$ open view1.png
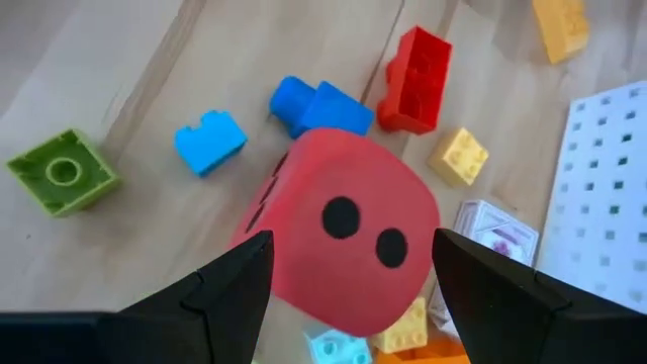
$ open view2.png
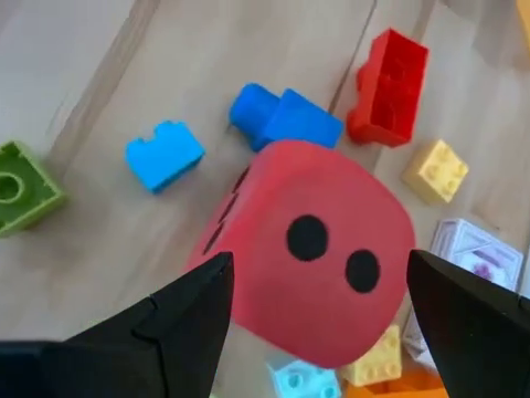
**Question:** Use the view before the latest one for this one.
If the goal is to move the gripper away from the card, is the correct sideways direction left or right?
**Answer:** Left

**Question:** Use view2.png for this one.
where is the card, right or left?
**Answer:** Right

